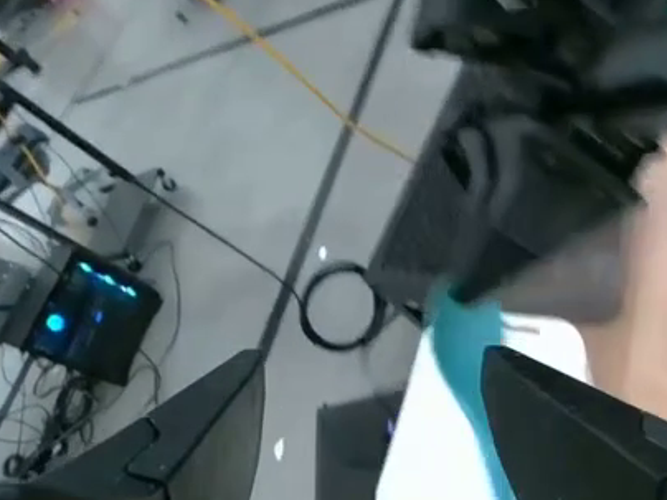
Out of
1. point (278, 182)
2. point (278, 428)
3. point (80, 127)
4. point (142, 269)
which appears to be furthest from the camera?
point (80, 127)

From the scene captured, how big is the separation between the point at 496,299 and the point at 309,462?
1483 mm

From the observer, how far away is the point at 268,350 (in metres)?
1.911

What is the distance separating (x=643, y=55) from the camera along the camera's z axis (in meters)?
0.160

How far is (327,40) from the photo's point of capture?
9.279ft

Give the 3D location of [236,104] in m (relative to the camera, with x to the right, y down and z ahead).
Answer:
(-0.551, -0.823, 3.056)

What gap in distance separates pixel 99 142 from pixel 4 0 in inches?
69.85

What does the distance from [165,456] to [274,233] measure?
2201mm

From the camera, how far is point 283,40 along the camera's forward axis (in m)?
3.140

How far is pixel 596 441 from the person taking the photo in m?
0.068

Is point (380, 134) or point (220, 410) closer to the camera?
point (220, 410)

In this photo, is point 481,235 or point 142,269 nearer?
point 481,235

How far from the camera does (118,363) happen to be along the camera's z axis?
7.544 ft

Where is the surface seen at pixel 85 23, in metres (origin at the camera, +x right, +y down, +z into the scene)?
(-2.440, -2.216, 5.234)

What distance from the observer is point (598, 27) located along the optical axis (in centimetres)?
20.3

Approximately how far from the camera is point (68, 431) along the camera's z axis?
2.342 m

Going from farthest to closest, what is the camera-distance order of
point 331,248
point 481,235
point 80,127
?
point 80,127
point 331,248
point 481,235

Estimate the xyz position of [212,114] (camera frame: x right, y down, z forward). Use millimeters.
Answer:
(-718, -796, 3168)

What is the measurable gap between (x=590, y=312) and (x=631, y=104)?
353 mm

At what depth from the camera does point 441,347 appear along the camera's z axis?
0.727 feet

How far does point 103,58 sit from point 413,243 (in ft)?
15.851

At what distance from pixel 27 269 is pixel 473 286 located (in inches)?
95.17

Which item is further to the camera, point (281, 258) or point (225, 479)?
point (281, 258)
